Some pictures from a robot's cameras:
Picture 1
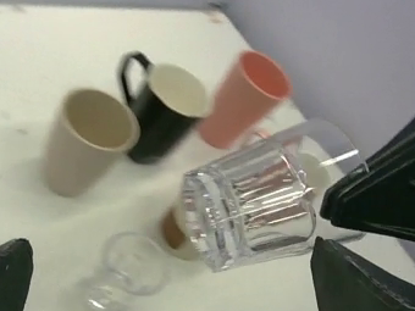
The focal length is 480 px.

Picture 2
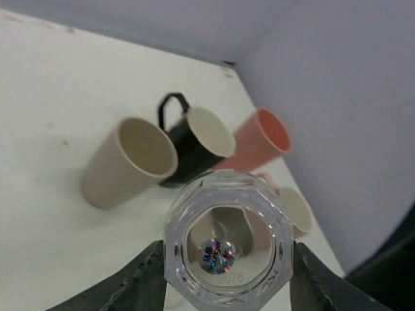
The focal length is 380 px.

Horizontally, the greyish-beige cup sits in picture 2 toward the left.
